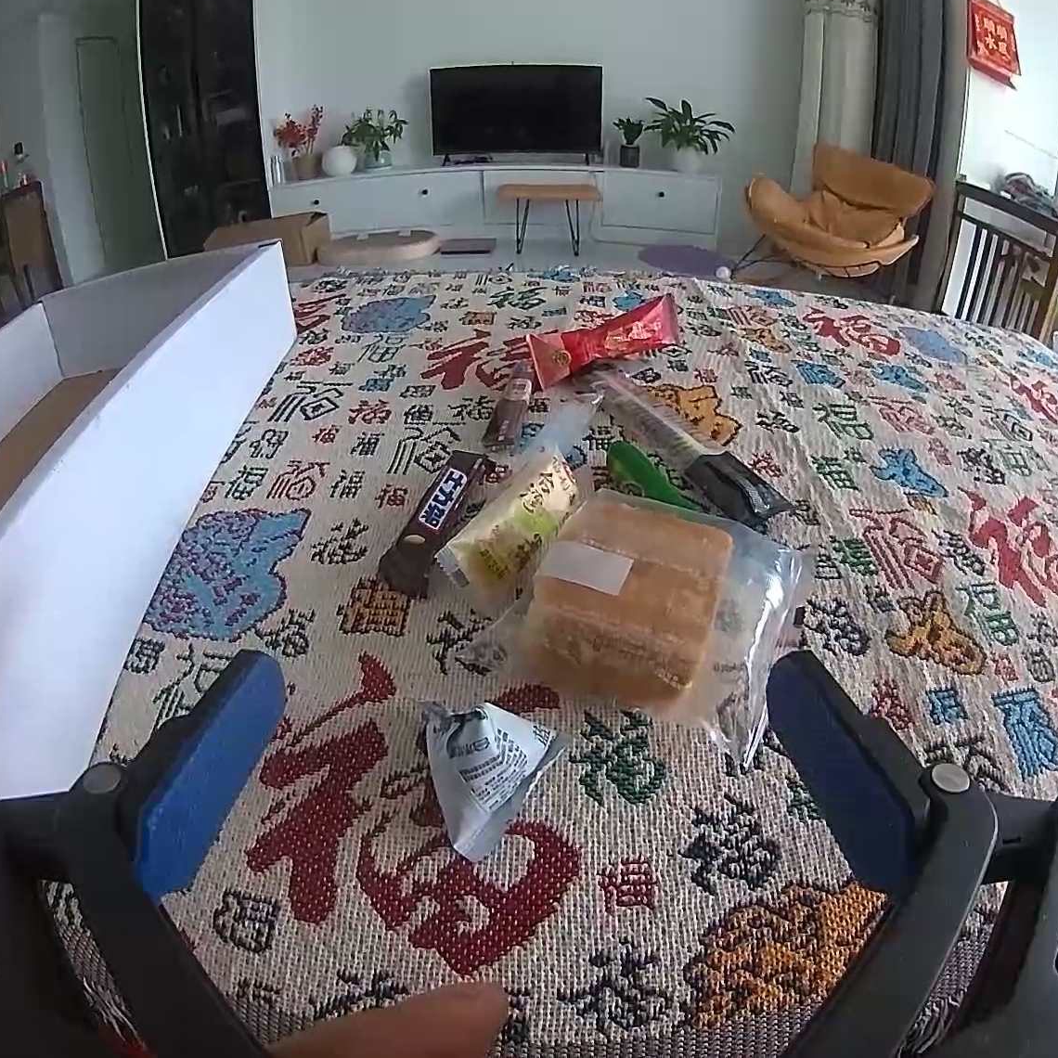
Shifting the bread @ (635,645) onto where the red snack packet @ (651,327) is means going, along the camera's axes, 6 cm to the right, 18 cm up and 23 cm forward.
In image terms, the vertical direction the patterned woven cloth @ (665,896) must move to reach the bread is up.
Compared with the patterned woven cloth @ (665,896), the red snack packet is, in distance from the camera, farther.
